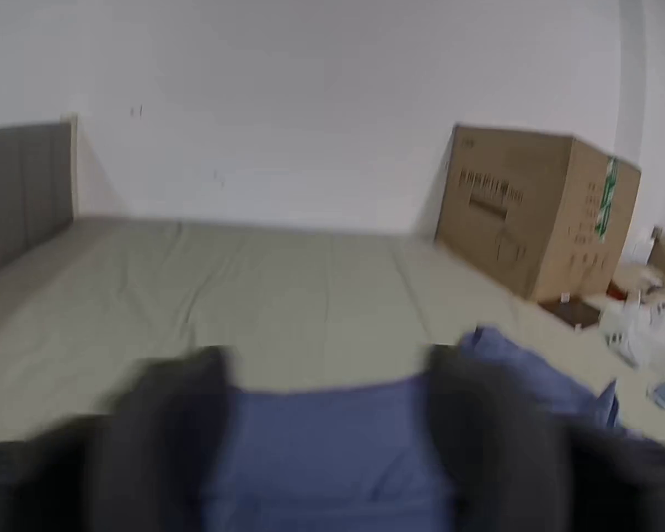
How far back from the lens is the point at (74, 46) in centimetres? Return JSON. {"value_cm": 69.0}
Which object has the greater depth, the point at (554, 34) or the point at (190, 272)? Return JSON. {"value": "point at (554, 34)"}
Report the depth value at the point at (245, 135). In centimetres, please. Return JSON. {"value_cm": 101.3}
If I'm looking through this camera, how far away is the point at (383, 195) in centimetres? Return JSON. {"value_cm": 122.9}
